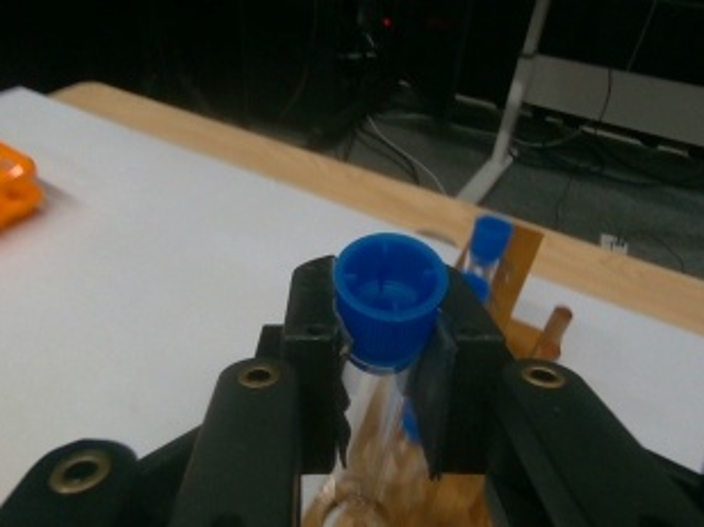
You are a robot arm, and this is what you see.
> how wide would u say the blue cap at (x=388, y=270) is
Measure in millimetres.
about 17 millimetres
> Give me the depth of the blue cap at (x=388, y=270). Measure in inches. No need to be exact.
about 3 inches
